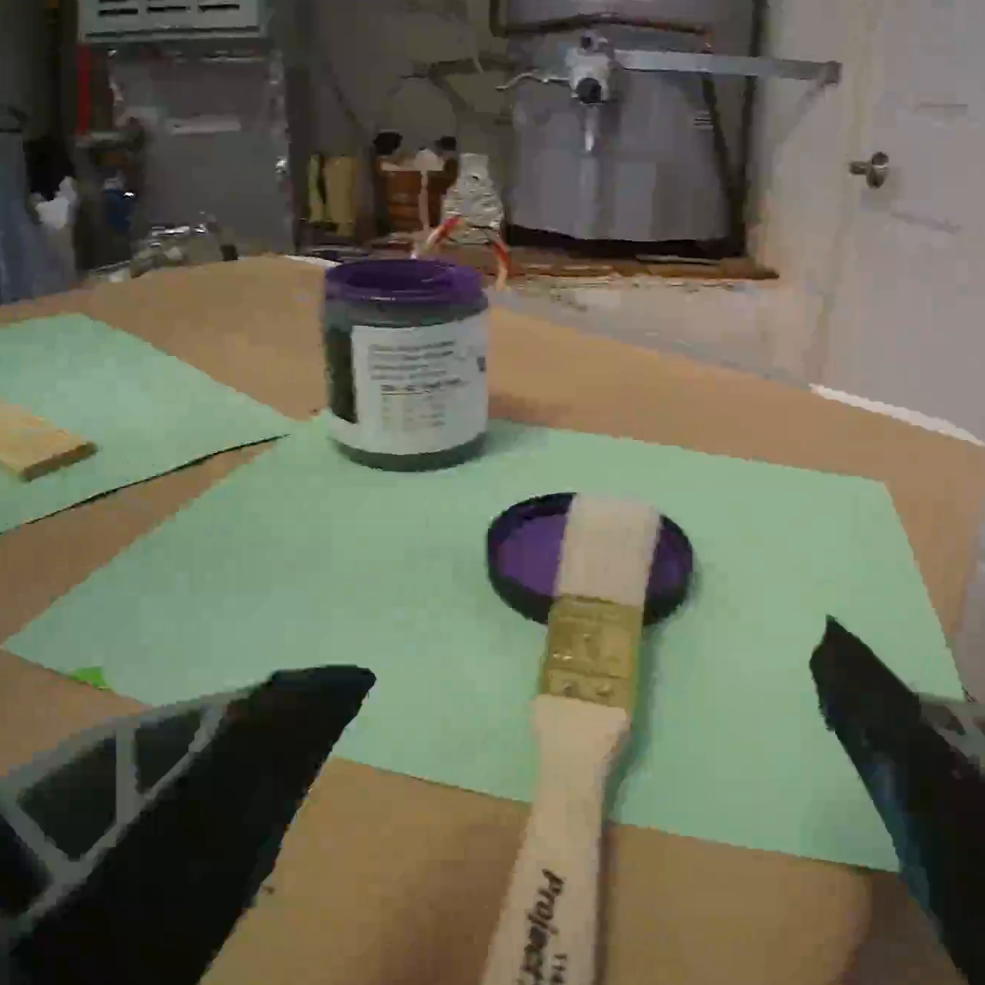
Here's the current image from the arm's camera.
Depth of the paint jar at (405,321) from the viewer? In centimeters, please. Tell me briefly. The paint jar at (405,321) lies at roughly 28.7 centimeters from the camera.
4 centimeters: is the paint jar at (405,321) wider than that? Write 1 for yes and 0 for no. 1
